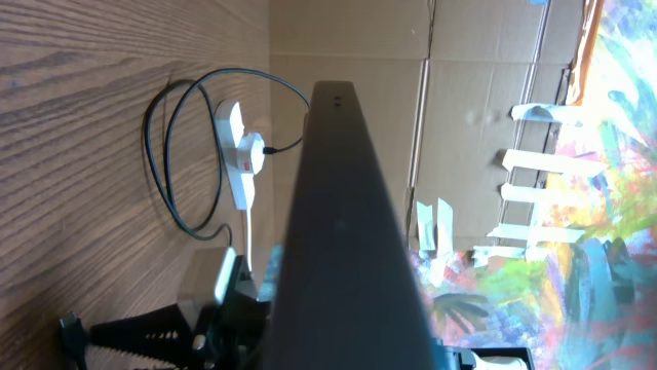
Report the point-to-point distance between the surface at 166,288 and the surface at 437,178. Answer in centimeters.
88.3 centimeters.
Say the depth of the surface at 113,292. Answer in centimeters.
26.2 centimeters.
Please identify which of the surface at 437,178 and the surface at 265,37 is nearest the camera.
The surface at 265,37.
Could you estimate how far the surface at 381,78 is from the camera? Answer in centimeters.
95.8 centimeters.
